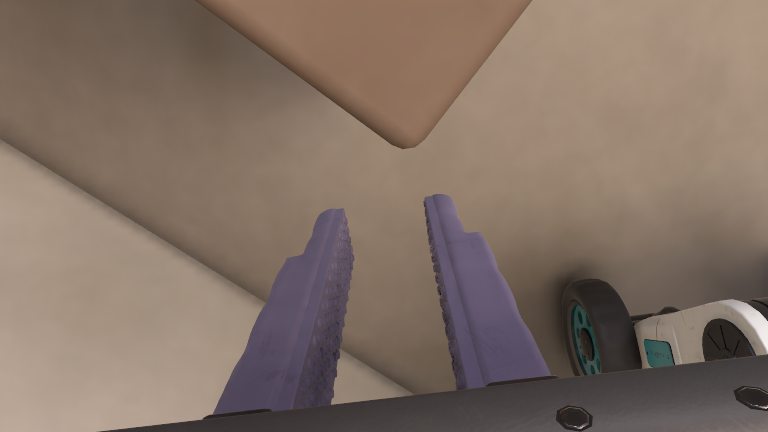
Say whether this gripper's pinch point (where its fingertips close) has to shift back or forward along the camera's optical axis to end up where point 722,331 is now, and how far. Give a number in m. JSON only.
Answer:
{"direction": "forward", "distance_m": 0.275}

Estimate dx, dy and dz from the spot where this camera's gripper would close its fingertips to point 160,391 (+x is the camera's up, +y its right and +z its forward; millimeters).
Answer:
(-214, -282, 410)

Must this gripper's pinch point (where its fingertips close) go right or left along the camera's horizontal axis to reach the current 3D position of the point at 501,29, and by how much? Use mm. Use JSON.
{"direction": "right", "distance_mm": 43}

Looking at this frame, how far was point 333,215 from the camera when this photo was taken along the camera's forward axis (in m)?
0.196

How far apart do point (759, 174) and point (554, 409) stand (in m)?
0.967

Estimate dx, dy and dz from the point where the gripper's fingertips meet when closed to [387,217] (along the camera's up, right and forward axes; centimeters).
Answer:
(0.3, 0.4, 64.4)

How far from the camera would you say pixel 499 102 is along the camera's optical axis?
2.573 ft

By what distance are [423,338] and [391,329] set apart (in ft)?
0.209

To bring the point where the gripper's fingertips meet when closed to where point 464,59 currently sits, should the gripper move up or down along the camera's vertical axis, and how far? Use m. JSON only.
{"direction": "up", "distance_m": 0.066}

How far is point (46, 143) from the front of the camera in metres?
0.811

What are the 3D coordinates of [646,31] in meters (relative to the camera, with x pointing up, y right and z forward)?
(0.279, 0.397, 0.747)

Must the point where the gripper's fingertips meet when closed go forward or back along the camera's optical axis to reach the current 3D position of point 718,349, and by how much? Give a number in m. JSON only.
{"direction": "forward", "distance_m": 0.284}

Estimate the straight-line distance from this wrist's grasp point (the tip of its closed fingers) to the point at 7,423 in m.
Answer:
0.499

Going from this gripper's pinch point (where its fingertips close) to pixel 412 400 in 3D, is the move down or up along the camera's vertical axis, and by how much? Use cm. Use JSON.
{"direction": "down", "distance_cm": 2.3}

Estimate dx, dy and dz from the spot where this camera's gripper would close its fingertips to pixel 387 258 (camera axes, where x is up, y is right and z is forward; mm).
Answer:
(-70, 4, 670)

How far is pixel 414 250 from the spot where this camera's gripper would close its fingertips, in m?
0.669

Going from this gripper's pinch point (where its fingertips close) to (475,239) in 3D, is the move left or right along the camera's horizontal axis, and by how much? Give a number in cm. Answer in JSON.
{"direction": "right", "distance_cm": 2.7}

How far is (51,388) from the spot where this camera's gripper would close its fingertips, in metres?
0.520

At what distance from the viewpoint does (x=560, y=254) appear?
34.39 inches

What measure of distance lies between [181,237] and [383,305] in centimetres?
37.9
